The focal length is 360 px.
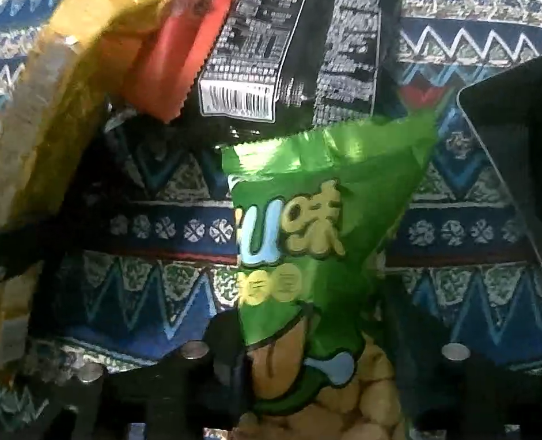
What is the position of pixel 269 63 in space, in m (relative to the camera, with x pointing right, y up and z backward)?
(-0.002, 0.060, -0.127)

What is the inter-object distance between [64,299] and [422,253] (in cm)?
18.1

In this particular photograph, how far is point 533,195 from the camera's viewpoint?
0.407 feet

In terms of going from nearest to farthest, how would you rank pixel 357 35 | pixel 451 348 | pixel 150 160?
pixel 451 348, pixel 357 35, pixel 150 160

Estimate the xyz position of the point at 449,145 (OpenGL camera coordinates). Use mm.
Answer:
(80, 33, -144)

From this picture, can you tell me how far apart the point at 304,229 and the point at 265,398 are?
0.045 meters

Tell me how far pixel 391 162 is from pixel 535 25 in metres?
0.145

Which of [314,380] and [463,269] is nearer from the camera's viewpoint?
[314,380]

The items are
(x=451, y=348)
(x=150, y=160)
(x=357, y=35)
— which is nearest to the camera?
(x=451, y=348)

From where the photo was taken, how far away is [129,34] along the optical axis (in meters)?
0.123

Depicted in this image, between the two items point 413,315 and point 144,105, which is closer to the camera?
point 413,315

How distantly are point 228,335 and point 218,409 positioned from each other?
0.024 metres

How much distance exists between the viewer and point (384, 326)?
0.308ft

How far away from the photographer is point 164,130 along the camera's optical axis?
0.172 meters

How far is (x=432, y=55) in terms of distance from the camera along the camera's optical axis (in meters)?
0.149

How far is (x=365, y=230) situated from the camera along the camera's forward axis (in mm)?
96

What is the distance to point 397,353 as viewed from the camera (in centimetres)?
8.0

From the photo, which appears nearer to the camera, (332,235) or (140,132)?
(332,235)

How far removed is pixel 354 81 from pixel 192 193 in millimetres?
89

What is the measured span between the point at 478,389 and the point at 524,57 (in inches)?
6.62

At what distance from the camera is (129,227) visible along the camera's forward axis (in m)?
0.167

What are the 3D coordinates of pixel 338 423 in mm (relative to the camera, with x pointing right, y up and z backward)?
(16, -53, -81)

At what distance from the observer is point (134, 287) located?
16.0cm
